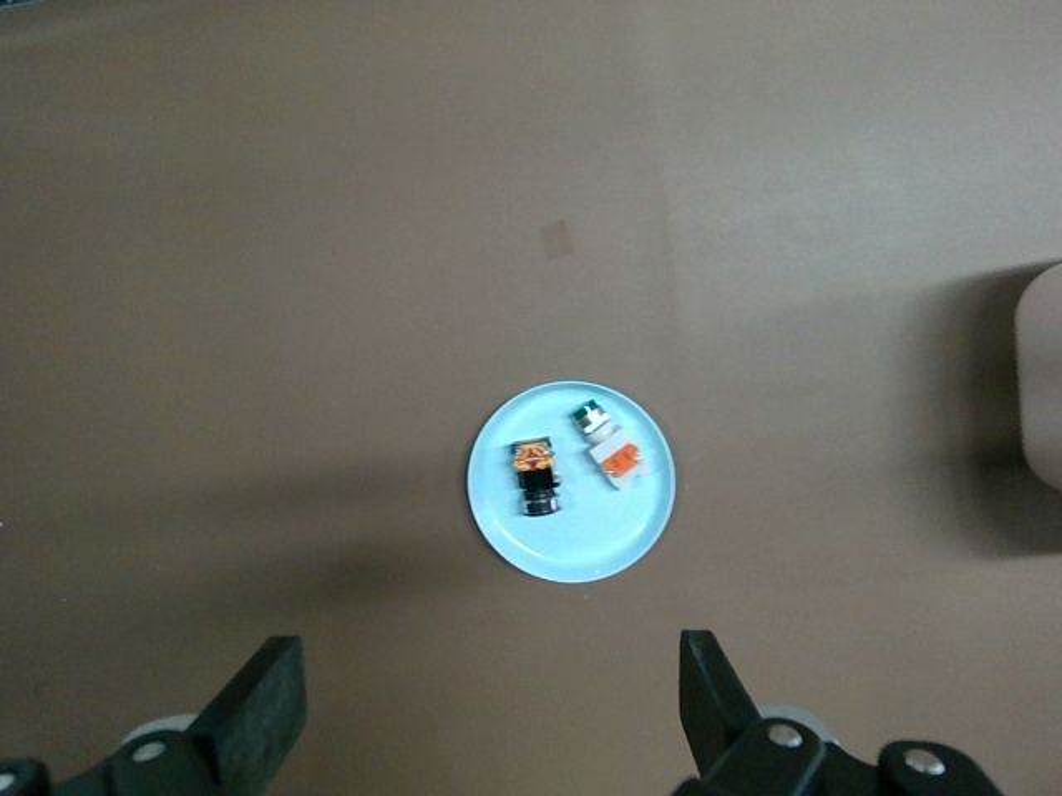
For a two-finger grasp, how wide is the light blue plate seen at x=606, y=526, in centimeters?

About 18.4 centimeters

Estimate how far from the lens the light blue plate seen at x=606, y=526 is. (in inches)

About 23.0 inches

